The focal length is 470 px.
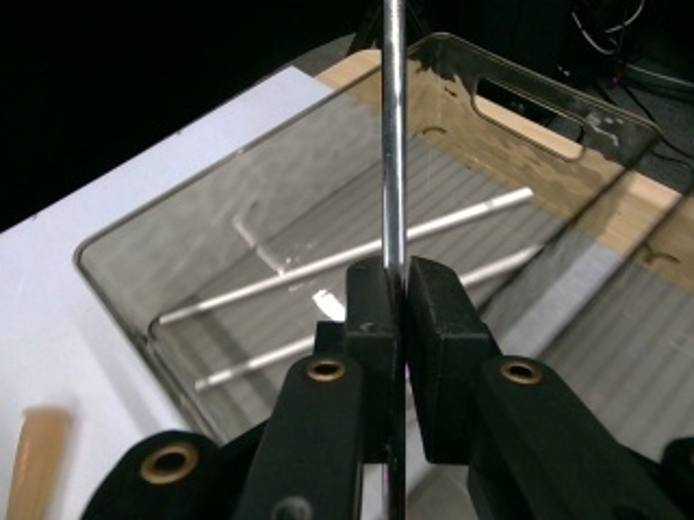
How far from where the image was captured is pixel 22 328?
0.954 ft

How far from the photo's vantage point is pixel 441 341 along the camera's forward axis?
7.2 centimetres

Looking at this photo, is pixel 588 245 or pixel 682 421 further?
pixel 588 245

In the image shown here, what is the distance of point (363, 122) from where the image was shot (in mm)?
311

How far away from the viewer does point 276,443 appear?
55 millimetres

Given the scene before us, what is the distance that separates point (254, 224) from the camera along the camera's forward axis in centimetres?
29.8

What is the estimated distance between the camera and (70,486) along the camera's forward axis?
233mm

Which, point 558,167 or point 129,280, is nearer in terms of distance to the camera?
point 129,280

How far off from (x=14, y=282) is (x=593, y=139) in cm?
37.5

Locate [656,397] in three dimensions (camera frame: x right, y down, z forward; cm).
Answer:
(15.3, 6.8, 23.1)

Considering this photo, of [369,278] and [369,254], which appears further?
[369,254]

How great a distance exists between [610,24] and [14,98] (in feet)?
4.557

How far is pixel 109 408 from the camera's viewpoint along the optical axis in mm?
255

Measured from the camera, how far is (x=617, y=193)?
23.9cm

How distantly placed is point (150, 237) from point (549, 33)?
119.1 cm

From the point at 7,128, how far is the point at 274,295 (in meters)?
0.428

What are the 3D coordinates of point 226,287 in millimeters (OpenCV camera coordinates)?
(-74, 17, 292)
